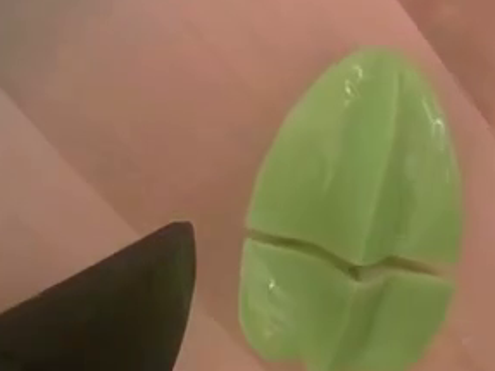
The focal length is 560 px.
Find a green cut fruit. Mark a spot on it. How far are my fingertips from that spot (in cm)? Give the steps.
Where the fingertips would meet: at (387, 254), depth ≈ 10.9 cm
Green cut fruit: at (352, 249), depth ≈ 12.2 cm
Forward = object depth - fingertip depth = 12.2 - 10.9 = 1.3 cm
Right of the fingertips ≈ -0.6 cm
Down from the fingertips ≈ 0.1 cm
Total distance = √(forward² + right² + down²) = √(1.3² + (-0.6)² + 0.1²) = 1.4 cm
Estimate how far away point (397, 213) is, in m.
0.12
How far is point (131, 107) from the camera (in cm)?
14.7
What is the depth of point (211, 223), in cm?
15.3
